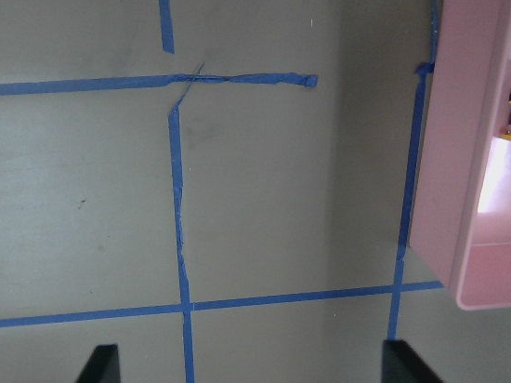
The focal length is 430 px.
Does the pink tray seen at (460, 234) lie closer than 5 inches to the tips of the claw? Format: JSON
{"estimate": false}
